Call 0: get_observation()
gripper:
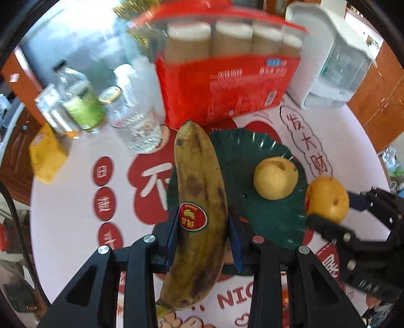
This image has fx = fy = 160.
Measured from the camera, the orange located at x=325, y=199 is 4.0 inches away.
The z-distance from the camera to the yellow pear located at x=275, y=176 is 7.6 inches.
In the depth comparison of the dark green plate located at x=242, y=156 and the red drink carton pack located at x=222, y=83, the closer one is the red drink carton pack.
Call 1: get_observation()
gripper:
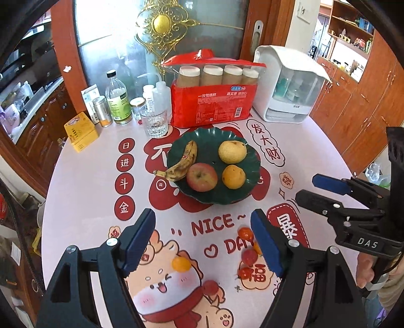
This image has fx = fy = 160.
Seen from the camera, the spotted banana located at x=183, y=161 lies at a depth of 13.8 inches.
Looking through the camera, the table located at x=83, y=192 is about 13.1 inches away.
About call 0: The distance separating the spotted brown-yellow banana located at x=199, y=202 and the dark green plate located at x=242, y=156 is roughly 7.3 inches.
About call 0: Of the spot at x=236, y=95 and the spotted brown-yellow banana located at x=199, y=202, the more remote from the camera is the spot at x=236, y=95.
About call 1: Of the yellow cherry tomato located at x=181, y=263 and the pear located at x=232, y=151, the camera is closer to the yellow cherry tomato.
